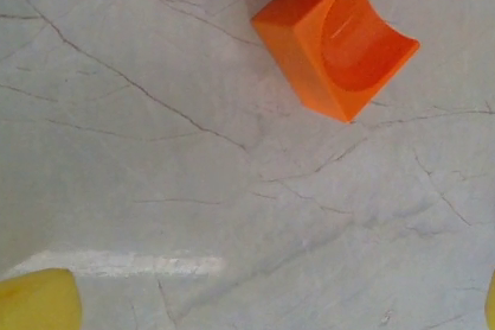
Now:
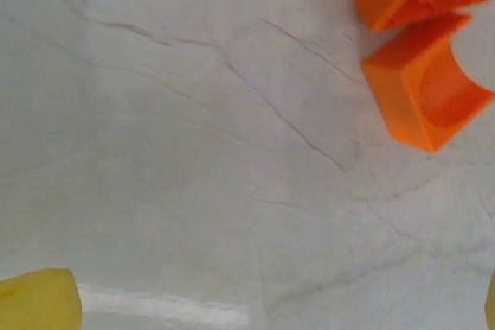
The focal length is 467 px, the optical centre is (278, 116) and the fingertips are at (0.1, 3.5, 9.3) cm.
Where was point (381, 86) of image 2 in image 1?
[278, 46]
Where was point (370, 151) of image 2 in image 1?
[277, 123]
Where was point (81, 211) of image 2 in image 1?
out of view
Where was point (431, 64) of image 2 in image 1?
[332, 16]
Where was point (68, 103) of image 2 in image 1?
out of view
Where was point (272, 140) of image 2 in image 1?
[146, 128]
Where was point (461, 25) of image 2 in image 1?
out of view
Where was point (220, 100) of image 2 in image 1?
[63, 87]
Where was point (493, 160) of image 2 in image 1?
[427, 114]
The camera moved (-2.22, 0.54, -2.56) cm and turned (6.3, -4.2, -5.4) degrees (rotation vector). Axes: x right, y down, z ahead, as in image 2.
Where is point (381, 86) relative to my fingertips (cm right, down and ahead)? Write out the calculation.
Match in image 1: (278, 46)
Lens distortion: small
Corrected for the turn = (278, 46) rotated by (-6.3, 4.2, 5.4) degrees = (316, 100)
Disparity in x = 316 - 381 = -65 px
Pixels from centre = 316 - 278 = 38 px
Depth = (focal length · move right - pixels from centre · move ahead) / disparity = (467 · (-2.22) - 38 · (-2.56)) / (-65) = (-1036.74 - (-97.28)) / (-65) = -939.46 / (-65) = 14.5 cm
Right of the camera = (x - centre x) · depth / focal length = (381 - 278) · 14.5 / 467 = 3.2 cm
Down from the camera = (y - centre y) · depth / focal length = (86 - 116) · 14.5 / 467 = -0.9 cm
From the fingertips = (right, down, depth) - fingertips = (3.2, -0.9, 14.5) - (0.1, 3.5, 9.3) = (3.1, -4.4, 5.2) cm
Would the fingertips close on that exact spot? no
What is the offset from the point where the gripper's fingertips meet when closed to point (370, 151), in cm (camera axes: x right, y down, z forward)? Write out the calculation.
Match in image 1: (277, 123)
Lens distortion: small
Corrected for the turn = (277, 123) rotated by (-6.3, 4.2, 5.4) degrees = (308, 176)
Disparity in x = 308 - 370 = -62 px
Pixels from centre = 308 - 278 = 30 px
Depth = (focal length · move right - pixels from centre · move ahead) / disparity = (467 · (-2.22) - 30 · (-2.56)) / (-62) = (-1036.74 - (-76.8)) / (-62) = -959.94 / (-62) = 15.5 cm
Right of the camera = (x - centre x) · depth / focal length = (370 - 278) · 15.5 / 467 = 3.1 cm
Down from the camera = (y - centre y) · depth / focal length = (151 - 116) · 15.5 / 467 = 1.2 cm
From the fingertips = (right, down, depth) - fingertips = (3.1, 1.2, 15.5) - (0.1, 3.5, 9.3) = (3.0, -2.3, 6.2) cm
Would the fingertips close on that exact spot? no
